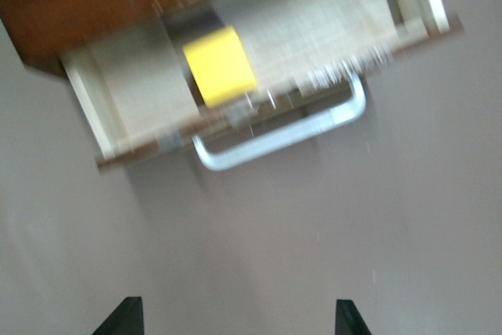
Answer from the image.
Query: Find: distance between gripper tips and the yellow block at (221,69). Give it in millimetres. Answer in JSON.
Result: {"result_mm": 201}
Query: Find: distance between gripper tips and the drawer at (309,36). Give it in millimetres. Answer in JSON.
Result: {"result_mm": 274}
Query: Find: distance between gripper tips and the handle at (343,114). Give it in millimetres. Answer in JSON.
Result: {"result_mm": 269}
